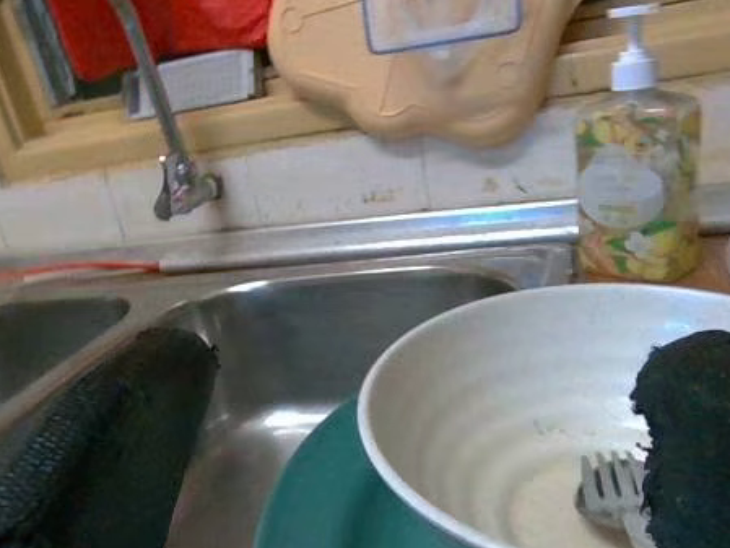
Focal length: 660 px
How far is it from the point at [633, 233] over to the faucet @ [126, 17]?
[A] 49.2 centimetres
[B] 102.0 centimetres
A
How far is the faucet @ [126, 17] from me, looking through this camera?
[A] 62.2 centimetres
[B] 87.9 centimetres
[C] 44.1 centimetres
A
Checking: how far is the point at [493, 25] from the point at [621, 355]?
[A] 34.2 centimetres
[B] 163.4 centimetres
[C] 74.8 centimetres
A
